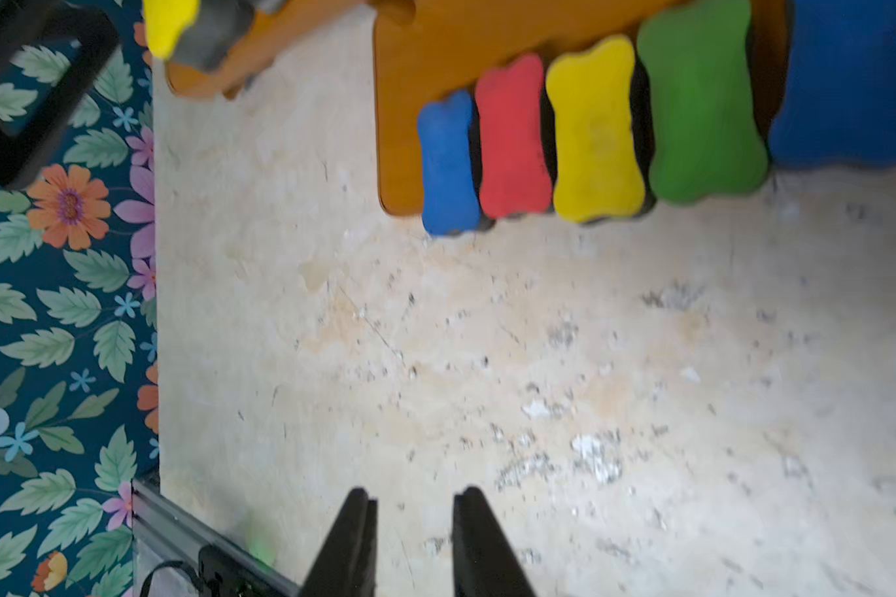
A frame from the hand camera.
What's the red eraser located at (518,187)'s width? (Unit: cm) 2.9 centimetres
